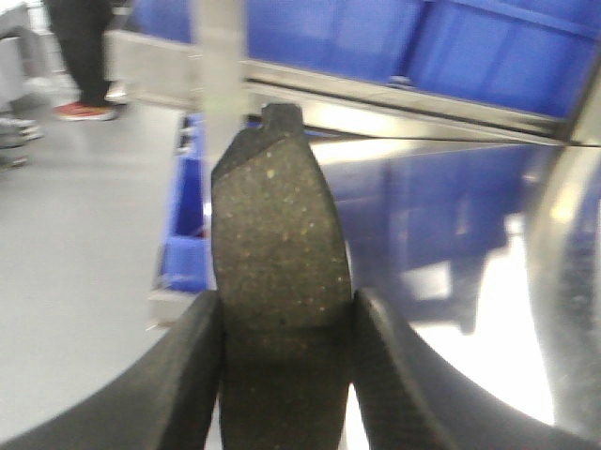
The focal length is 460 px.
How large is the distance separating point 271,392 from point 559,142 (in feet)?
2.82

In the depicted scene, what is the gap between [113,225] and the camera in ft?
5.92

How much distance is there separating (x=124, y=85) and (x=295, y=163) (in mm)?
672

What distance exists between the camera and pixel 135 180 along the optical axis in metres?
2.09

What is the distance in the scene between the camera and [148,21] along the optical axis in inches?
29.45

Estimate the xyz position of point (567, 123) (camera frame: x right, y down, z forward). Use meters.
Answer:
(0.482, -0.141, 0.803)

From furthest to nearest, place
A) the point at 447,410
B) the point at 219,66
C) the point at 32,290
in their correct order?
the point at 32,290 > the point at 219,66 > the point at 447,410

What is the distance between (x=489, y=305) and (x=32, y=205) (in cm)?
187.0

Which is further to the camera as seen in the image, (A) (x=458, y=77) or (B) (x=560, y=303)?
(A) (x=458, y=77)

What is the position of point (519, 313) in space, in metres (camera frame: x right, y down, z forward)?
(0.223, 0.105, 0.450)

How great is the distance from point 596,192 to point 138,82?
2.288ft

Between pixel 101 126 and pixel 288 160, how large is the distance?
2.62 m

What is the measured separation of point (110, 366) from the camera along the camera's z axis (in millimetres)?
1289

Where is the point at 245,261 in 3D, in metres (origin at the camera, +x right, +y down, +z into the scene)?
(-0.010, 0.014, 0.112)

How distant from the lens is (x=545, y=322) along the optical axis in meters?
0.45

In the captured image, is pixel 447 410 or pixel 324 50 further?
pixel 324 50

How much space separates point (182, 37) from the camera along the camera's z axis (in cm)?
75.3

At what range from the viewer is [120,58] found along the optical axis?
0.69 m

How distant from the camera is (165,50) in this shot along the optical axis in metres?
0.69

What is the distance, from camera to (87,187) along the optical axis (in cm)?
201.3

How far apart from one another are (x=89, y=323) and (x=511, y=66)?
1.30m

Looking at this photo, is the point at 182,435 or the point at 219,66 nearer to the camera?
the point at 182,435

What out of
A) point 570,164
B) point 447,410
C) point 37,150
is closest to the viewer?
point 447,410
